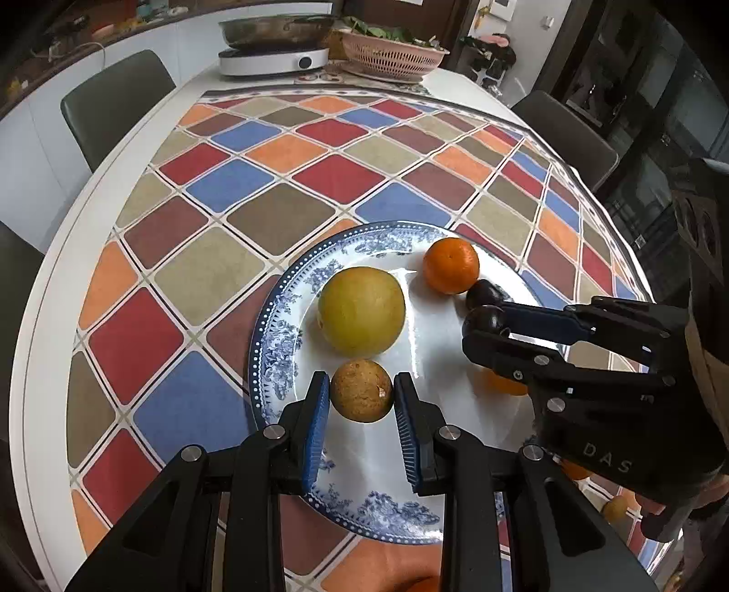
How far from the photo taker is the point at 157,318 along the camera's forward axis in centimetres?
15.4

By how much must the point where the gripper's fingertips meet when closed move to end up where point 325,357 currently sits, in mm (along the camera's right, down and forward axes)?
(-20, -8, 26)

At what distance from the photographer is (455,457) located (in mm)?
67

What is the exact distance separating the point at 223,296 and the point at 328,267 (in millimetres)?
73

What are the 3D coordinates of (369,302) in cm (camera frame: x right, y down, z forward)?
(0.4, -0.4, 13.3)

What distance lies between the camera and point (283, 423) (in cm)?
8.5

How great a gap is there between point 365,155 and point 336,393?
0.257 meters

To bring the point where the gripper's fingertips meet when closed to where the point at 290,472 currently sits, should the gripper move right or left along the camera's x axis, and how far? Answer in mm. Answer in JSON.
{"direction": "left", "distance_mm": 19}

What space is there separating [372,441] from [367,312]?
70mm

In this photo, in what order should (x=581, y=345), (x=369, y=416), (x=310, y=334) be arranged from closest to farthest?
(x=369, y=416) < (x=310, y=334) < (x=581, y=345)

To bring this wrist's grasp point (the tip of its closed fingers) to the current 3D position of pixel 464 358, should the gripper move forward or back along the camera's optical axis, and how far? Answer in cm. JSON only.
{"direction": "forward", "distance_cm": 4.2}

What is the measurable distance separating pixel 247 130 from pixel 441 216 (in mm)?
257

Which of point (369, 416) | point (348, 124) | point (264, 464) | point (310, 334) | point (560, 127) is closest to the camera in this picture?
point (264, 464)

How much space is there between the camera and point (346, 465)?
12.9 cm

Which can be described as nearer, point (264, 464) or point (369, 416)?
point (264, 464)

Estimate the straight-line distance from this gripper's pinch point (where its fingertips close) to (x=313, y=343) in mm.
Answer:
42

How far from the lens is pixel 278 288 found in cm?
16.4

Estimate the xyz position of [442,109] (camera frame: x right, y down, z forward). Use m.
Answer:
(0.151, -0.373, 0.408)

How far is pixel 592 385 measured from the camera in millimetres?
73

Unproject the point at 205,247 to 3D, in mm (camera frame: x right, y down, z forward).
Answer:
(-118, -47, 186)

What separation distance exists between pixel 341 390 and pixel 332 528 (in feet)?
0.281

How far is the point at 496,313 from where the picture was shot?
14.6 centimetres

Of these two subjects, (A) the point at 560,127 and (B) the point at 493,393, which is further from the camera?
(A) the point at 560,127

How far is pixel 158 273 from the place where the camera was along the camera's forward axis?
169 mm

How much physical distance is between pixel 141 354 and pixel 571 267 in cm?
40.3

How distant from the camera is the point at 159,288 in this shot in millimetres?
164

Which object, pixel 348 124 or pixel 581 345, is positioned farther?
pixel 348 124
